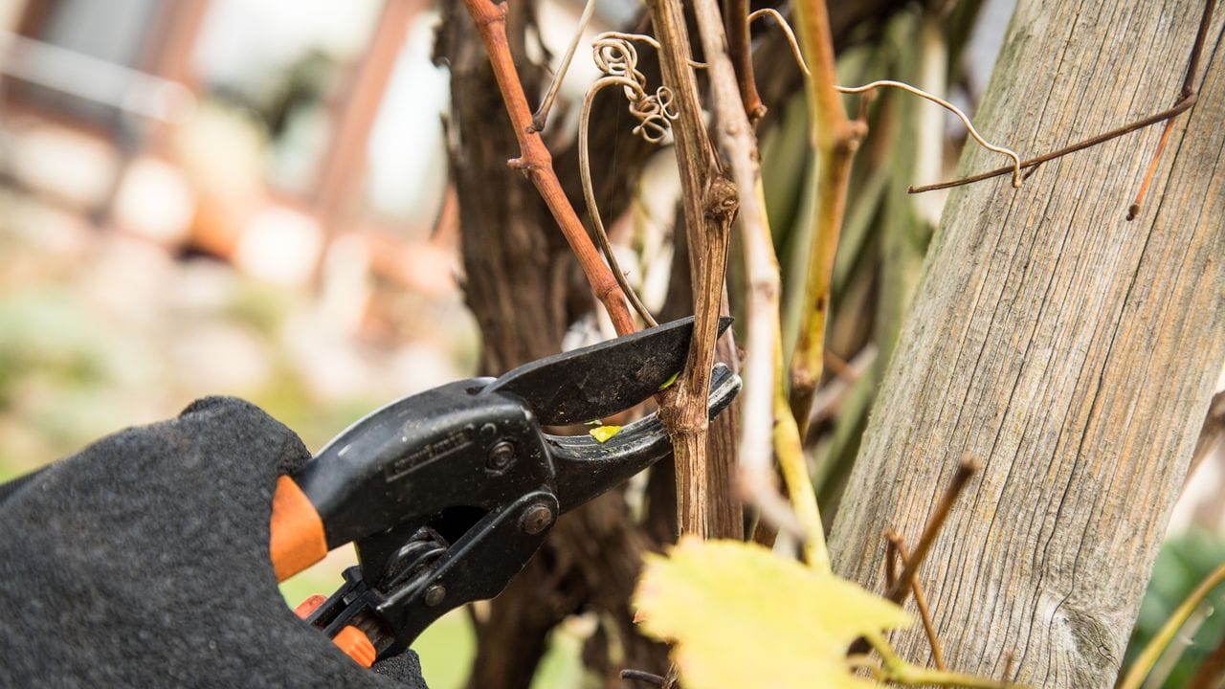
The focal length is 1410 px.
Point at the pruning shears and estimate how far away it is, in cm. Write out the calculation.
Pixel: (469, 480)
Endpoints: (278, 576), (726, 326)
Apparent size = sqrt((726 - 278)^2 + (576 - 326)^2) = 513 px
Physical size ≈ 12.5 cm
Depth = focal length * physical size / apparent size = 1410 * 12.5 / 513 = 34.4 cm
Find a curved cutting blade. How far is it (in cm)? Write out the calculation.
Pixel: (600, 375)
Endpoints: (485, 390), (730, 323)
Apparent size = sqrt((730 - 485)^2 + (390 - 323)^2) = 254 px
Physical size ≈ 6.2 cm
Depth = focal length * physical size / apparent size = 1410 * 6.2 / 254 = 34.4 cm
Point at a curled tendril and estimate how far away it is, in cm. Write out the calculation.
Pixel: (634, 83)
Endpoints: (607, 32), (664, 136)
Apparent size = sqrt((664 - 607)^2 + (136 - 32)^2) = 119 px
Physical size ≈ 3.2 cm
Depth = focal length * physical size / apparent size = 1410 * 3.2 / 119 = 37.9 cm
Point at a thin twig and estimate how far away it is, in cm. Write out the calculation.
Pixel: (1068, 149)
Endpoints: (906, 191), (1193, 103)
Apparent size = sqrt((1193 - 906)^2 + (191 - 103)^2) = 300 px
Physical size ≈ 7.4 cm
Depth = focal length * physical size / apparent size = 1410 * 7.4 / 300 = 34.8 cm
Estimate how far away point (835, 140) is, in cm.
28.0
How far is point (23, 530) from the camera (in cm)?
29.0
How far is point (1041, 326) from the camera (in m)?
0.359
